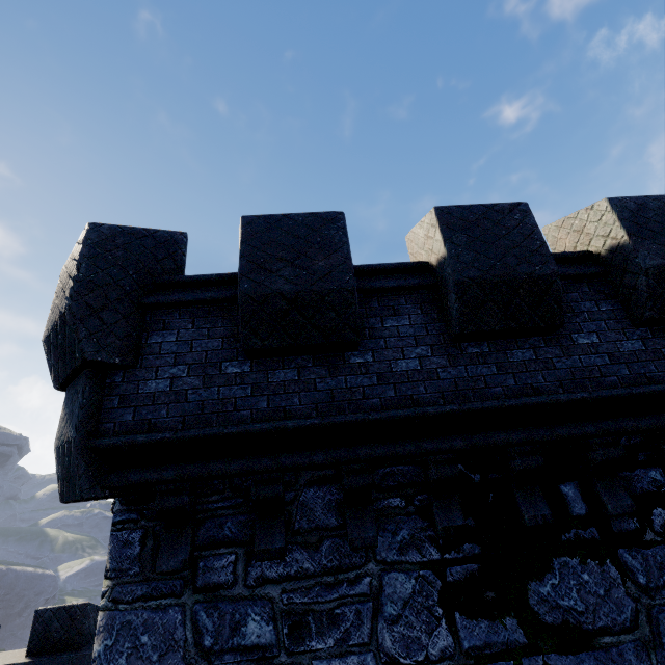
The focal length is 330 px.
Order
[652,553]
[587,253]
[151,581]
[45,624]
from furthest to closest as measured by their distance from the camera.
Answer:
[45,624], [587,253], [652,553], [151,581]

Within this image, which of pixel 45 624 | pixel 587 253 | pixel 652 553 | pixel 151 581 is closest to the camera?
pixel 151 581

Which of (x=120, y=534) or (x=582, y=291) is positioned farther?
(x=582, y=291)

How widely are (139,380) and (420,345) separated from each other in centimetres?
340

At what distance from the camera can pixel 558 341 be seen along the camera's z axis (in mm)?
4293

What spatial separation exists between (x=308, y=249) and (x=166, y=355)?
214 centimetres

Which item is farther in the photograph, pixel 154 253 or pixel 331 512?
pixel 154 253

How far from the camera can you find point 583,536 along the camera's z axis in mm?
3828

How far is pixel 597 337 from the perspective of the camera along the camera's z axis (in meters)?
4.34

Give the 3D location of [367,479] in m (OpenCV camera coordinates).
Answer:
(0.38, 1.62, 3.66)

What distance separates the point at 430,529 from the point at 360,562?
0.88 meters

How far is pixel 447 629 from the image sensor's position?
344 centimetres

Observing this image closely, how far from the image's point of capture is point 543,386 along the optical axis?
13.3 feet

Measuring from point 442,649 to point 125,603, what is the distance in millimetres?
3278

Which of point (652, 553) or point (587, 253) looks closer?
point (652, 553)

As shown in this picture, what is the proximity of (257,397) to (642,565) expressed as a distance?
15.6 ft

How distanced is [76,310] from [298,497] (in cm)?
327

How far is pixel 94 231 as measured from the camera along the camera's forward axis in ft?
13.5

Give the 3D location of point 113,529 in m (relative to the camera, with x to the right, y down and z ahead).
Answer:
(-2.48, 2.23, 3.77)

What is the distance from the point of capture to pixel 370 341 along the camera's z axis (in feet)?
13.8

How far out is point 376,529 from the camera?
378cm

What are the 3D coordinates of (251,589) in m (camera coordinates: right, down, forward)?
(-0.85, 2.72, 3.51)

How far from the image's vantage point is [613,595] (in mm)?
3609
